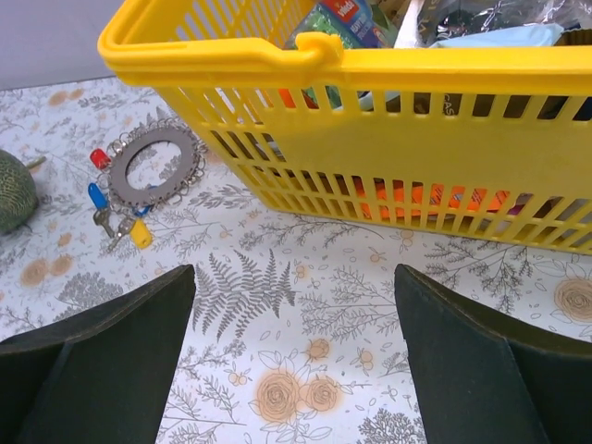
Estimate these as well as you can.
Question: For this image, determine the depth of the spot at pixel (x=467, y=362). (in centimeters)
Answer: 8.5 centimeters

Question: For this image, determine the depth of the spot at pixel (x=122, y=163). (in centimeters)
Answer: 52.5 centimeters

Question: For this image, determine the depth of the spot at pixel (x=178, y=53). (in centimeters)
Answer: 19.8 centimeters

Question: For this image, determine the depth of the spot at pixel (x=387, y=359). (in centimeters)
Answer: 32.5 centimeters

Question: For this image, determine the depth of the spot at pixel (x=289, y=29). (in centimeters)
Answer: 41.1 centimeters

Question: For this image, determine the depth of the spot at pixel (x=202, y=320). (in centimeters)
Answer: 38.4 centimeters

